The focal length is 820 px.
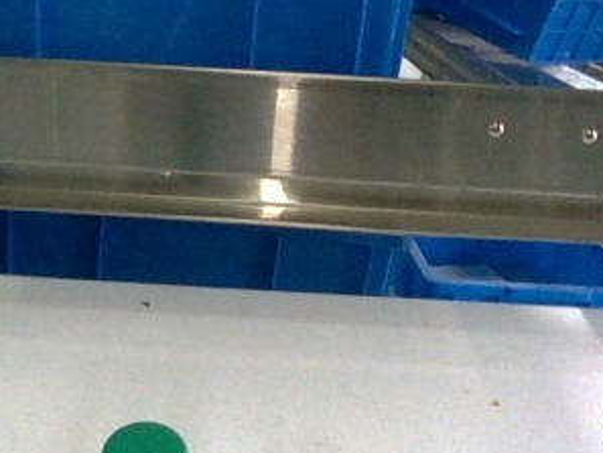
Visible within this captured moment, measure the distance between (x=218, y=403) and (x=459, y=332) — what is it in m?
0.190

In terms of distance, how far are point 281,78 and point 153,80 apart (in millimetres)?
77

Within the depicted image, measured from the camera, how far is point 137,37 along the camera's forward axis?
0.503 meters

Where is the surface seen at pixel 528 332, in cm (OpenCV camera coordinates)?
(16.0, 7.5, 60.4)

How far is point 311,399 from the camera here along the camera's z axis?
20.19 inches

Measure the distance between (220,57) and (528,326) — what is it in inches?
11.60

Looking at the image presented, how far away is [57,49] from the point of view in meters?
0.500

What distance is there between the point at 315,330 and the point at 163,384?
0.119 metres

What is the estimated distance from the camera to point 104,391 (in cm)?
49.3

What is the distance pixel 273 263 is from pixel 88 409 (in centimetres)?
41.4

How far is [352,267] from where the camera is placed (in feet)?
2.897

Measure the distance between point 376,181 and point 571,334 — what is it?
7.74 inches

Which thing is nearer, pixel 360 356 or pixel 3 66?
pixel 3 66

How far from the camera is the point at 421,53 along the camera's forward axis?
67.0cm

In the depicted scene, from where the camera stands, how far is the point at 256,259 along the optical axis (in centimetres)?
87.5

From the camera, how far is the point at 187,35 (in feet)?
1.655

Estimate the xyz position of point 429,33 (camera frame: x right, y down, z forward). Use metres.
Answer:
(0.103, -0.160, 0.688)

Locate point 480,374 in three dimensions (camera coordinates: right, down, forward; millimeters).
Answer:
(116, 98, 555)

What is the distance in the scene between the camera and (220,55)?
51.1 centimetres

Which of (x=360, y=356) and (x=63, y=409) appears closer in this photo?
(x=63, y=409)
